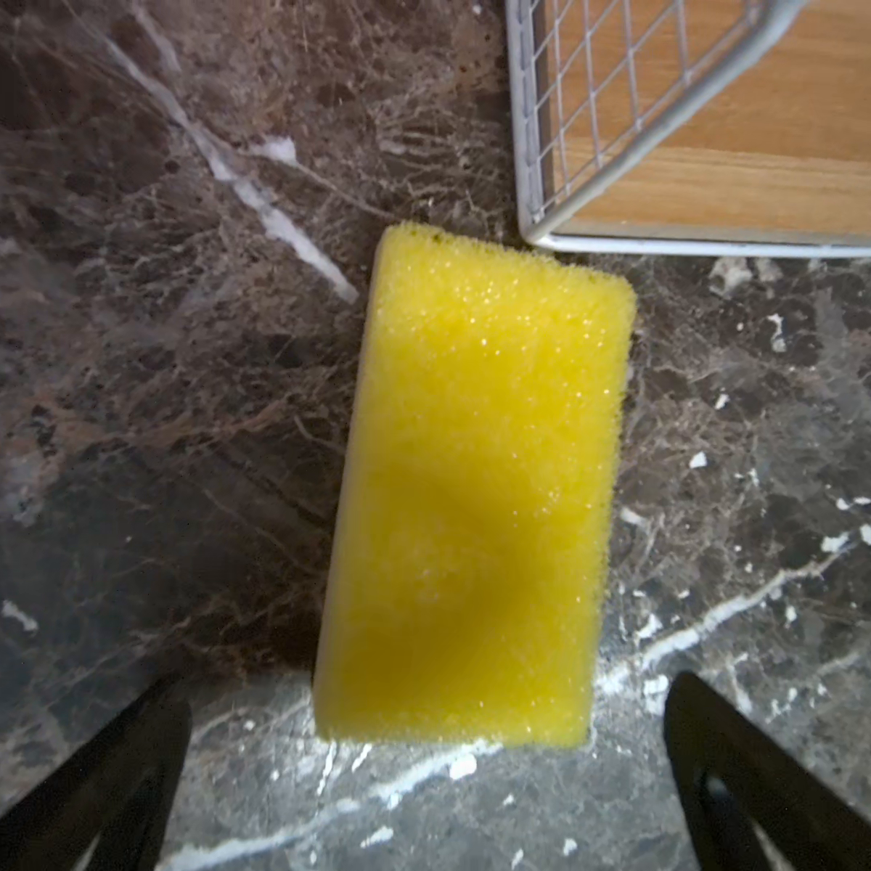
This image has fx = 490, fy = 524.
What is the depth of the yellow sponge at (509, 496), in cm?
12.7
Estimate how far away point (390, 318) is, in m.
0.117
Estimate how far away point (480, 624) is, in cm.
11.8
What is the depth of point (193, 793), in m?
0.123
